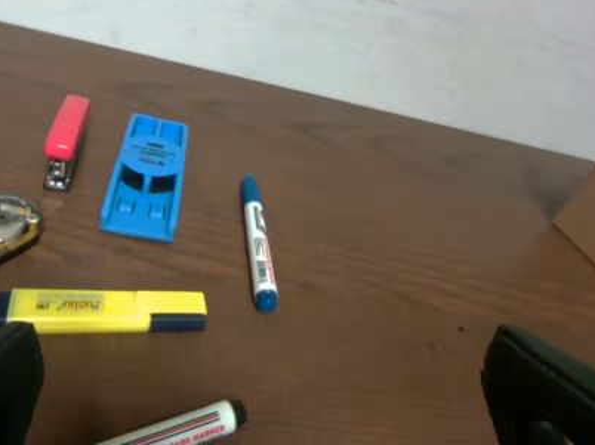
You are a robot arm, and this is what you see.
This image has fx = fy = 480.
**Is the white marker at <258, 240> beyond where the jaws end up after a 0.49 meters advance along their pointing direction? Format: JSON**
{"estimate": false}

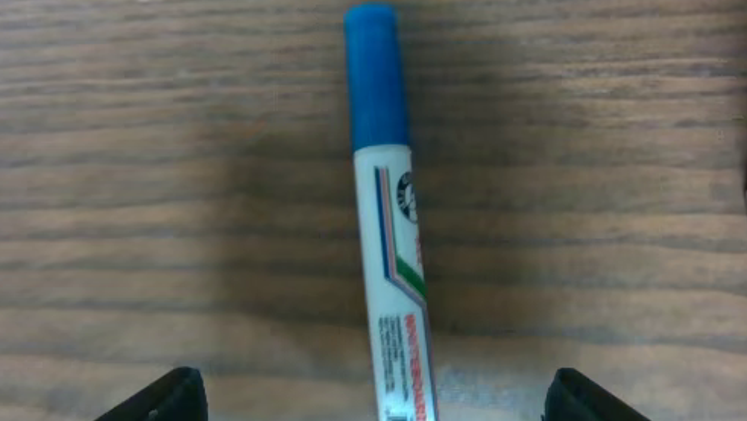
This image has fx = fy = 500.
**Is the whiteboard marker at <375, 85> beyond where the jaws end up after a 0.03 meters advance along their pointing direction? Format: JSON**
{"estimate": true}

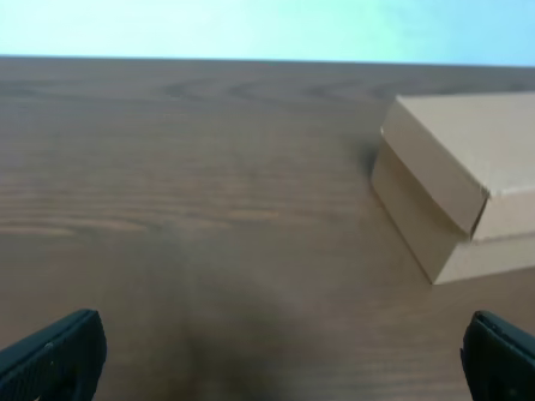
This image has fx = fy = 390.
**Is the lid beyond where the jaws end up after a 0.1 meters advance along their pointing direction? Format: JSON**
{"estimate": true}

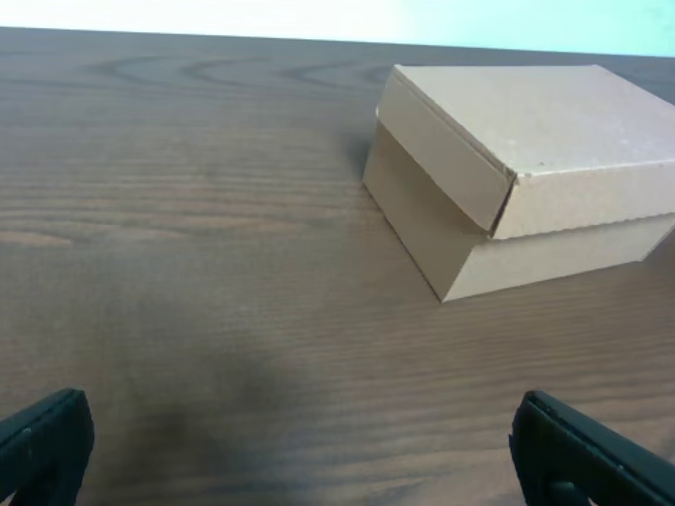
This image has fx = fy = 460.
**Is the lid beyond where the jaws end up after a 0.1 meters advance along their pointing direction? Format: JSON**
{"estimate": true}

